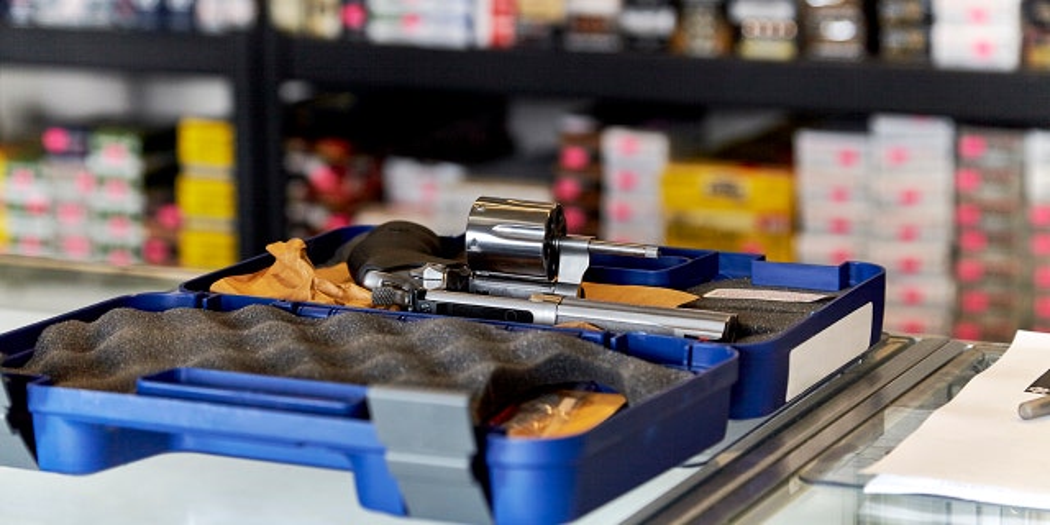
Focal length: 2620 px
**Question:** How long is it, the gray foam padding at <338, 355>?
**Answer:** approximately 0.29 meters

